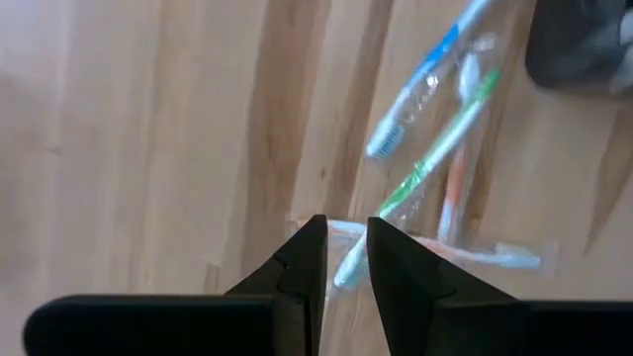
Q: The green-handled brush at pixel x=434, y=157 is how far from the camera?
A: 23.9 cm
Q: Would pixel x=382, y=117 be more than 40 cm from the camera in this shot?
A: No
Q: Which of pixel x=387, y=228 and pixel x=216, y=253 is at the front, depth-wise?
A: Pixel x=387, y=228
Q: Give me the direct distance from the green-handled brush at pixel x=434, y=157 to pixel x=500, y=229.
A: 8.0 cm
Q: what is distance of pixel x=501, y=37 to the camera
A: 23.0 cm
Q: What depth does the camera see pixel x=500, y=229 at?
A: 25.0 cm
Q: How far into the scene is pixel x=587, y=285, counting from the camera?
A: 25.7 cm
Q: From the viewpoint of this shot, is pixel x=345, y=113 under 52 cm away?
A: Yes
